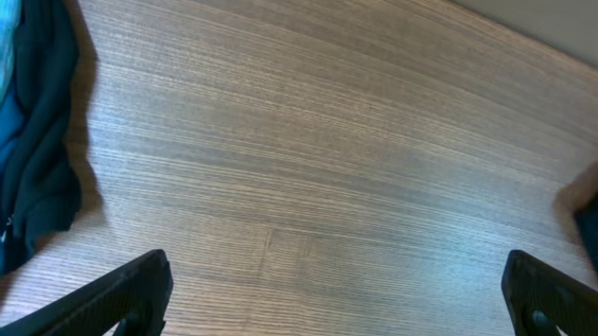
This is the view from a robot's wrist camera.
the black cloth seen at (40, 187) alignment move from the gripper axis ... left 20.5 centimetres and down 5.6 centimetres
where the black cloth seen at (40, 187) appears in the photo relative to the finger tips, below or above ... above
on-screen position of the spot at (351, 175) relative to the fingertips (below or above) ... above
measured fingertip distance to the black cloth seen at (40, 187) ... 24.7 centimetres
